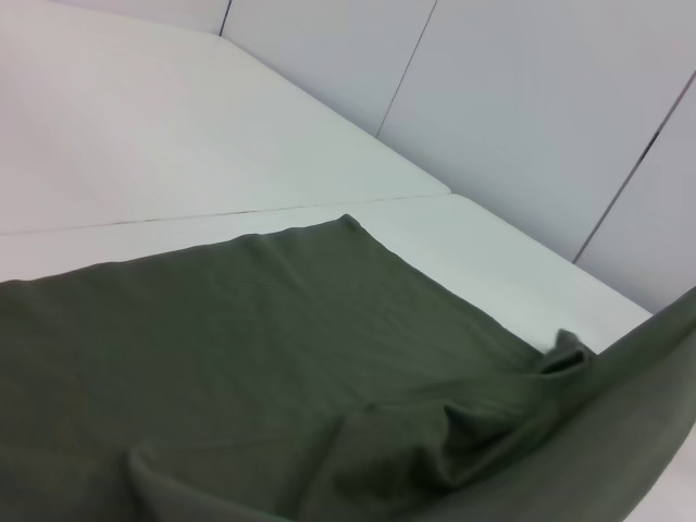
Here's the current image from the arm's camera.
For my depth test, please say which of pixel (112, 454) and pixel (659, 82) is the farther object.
Pixel (659, 82)
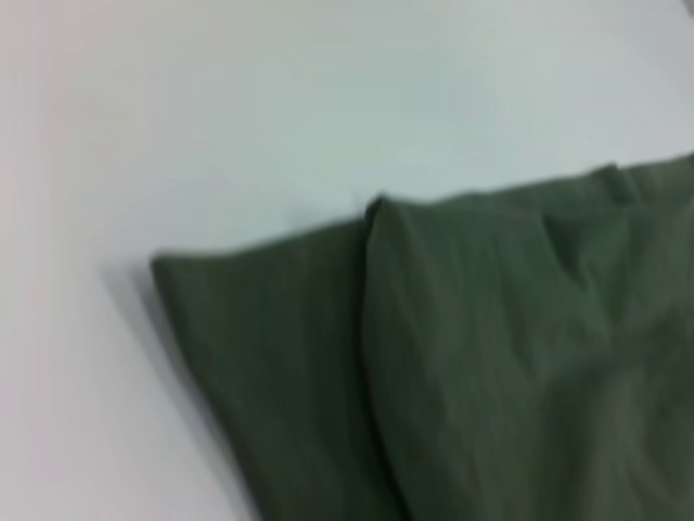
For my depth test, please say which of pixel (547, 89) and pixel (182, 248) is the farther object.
Pixel (547, 89)
